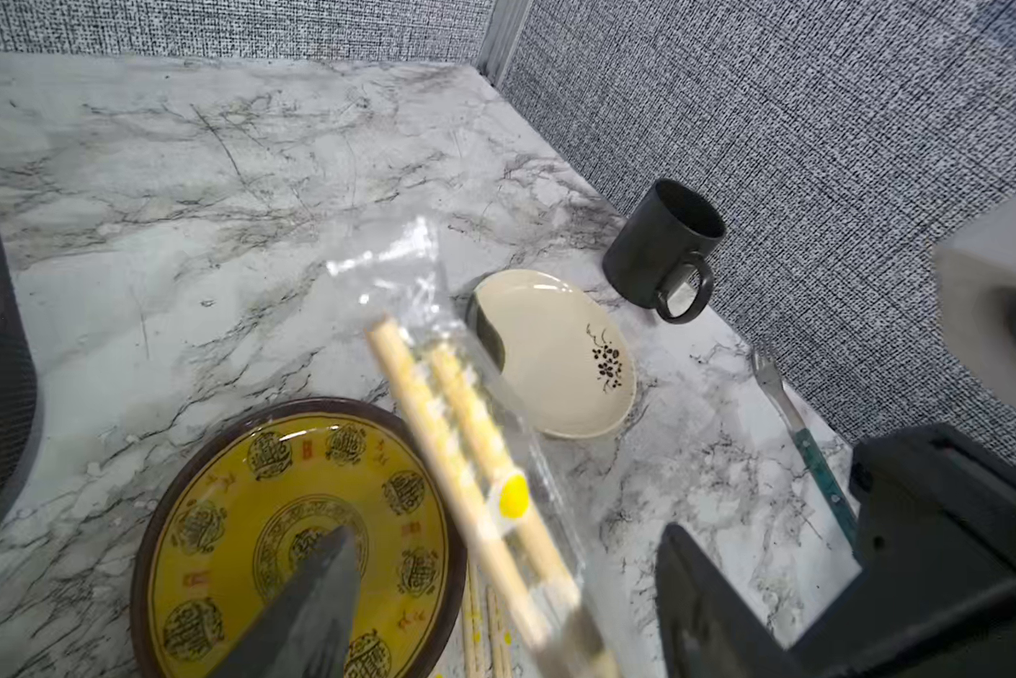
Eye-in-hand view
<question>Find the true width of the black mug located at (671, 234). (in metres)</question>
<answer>0.090 metres</answer>
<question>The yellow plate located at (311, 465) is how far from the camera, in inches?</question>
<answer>10.4 inches</answer>
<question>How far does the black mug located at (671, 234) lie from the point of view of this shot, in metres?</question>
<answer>0.427 metres</answer>
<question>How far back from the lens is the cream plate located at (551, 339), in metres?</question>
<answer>0.396 metres</answer>
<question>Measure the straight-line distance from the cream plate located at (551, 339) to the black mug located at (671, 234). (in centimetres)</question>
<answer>14.1 centimetres</answer>
